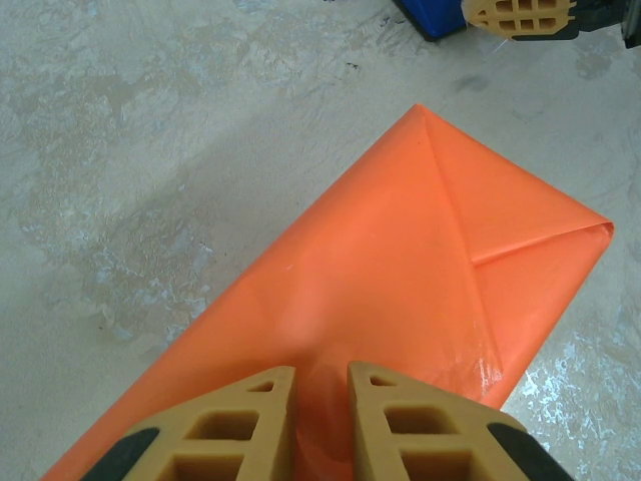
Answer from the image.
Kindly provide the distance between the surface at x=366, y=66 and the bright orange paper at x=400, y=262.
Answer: 25.3 centimetres
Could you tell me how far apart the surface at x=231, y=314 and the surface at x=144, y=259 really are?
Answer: 17.7 centimetres
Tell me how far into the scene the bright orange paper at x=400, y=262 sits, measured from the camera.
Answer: 9.9 centimetres
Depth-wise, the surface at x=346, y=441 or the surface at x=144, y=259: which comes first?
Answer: the surface at x=346, y=441
